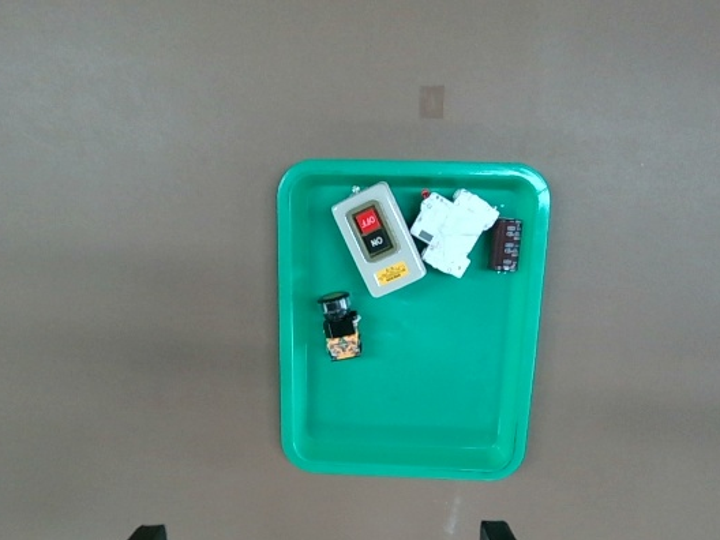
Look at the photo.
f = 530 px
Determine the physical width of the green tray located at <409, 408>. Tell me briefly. Around 26.5 centimeters across.
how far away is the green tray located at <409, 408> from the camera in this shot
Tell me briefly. Somewhere near 58.9 centimeters.
